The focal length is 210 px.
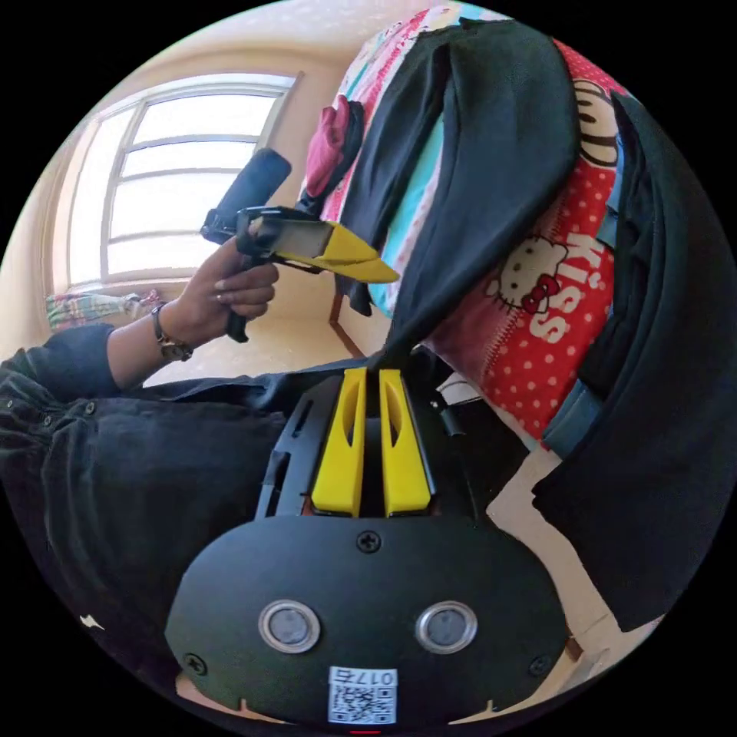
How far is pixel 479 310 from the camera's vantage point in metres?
0.224

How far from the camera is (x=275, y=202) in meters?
1.441

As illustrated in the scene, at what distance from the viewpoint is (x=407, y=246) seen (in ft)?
1.047

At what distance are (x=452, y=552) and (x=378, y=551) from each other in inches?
0.75

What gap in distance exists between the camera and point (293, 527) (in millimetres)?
46

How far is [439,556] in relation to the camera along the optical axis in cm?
4.0

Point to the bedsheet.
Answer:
[553,306]

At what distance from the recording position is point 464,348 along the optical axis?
0.831 feet

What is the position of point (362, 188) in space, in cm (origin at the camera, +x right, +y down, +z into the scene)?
(-1.4, -43.5, 38.8)

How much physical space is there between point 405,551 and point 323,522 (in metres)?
0.023

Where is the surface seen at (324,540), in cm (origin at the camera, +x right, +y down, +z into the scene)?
(-1.1, 4.2, 4.4)

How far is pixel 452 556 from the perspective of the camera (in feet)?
0.130

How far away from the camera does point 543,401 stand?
6.75 inches
